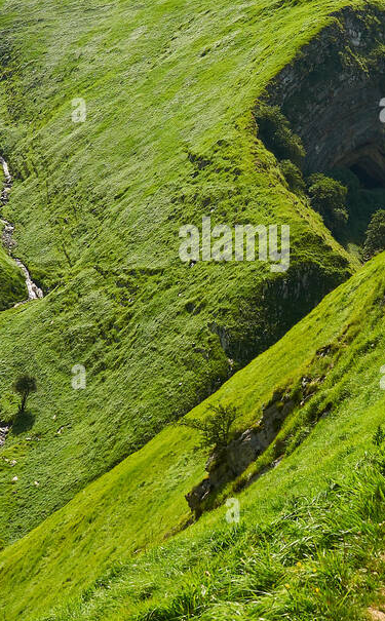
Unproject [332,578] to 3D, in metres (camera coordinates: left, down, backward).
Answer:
(-2.25, 4.31, -12.88)

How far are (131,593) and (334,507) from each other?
7.77 metres

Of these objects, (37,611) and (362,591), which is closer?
(362,591)

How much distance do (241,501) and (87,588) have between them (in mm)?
6481

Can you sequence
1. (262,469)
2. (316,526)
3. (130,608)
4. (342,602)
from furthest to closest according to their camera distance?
1. (262,469)
2. (130,608)
3. (316,526)
4. (342,602)

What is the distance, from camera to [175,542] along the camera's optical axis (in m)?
29.8

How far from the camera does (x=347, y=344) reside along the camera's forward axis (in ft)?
173

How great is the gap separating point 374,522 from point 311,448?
863 inches

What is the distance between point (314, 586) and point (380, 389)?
2459 cm

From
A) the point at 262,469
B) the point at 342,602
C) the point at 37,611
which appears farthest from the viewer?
the point at 37,611

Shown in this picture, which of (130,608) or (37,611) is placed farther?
(37,611)

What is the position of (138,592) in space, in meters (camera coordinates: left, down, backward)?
(1.35, 7.18, -20.65)

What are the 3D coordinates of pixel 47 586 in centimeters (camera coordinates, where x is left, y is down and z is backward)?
(1218, 2345, -6940)

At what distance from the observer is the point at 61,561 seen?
2969 inches

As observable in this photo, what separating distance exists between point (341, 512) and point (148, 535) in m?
49.5

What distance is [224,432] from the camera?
208 feet

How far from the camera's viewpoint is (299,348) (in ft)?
244

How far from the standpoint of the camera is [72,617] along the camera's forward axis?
24.6m

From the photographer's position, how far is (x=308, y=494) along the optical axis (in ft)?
60.7

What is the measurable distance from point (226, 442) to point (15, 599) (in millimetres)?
27137

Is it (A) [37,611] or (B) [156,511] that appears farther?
(B) [156,511]

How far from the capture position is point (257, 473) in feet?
154

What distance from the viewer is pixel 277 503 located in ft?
67.1
